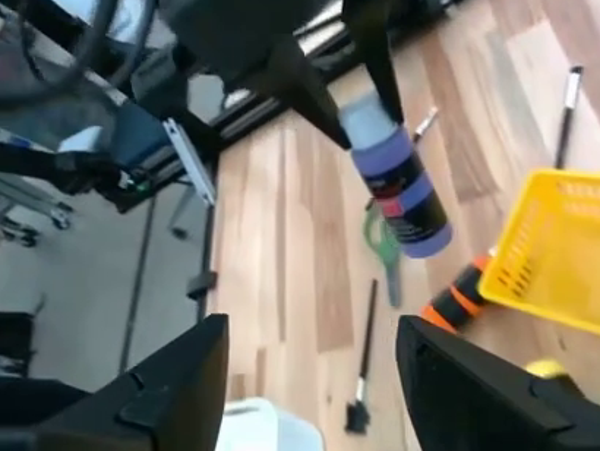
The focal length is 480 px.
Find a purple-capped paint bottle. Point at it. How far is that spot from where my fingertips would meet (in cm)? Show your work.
Where the fingertips would meet: pixel (315, 333), depth: about 10.9 cm
Purple-capped paint bottle: pixel (388, 163), depth: about 25.2 cm
Forward = object depth - fingertip depth = 25.2 - 10.9 = 14.3 cm
Right of the fingertips: about 5.3 cm
Down from the fingertips: about -6.6 cm
Total distance = sqrt(forward^2 + right^2 + down^2) = sqrt(14.3^2 + 5.3^2 + (-6.6)^2) = 16.6 cm
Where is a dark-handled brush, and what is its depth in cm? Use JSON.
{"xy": [359, 416], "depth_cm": 44.2}
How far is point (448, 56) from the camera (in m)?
0.565
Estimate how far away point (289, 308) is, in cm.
56.5
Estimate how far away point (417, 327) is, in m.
0.094
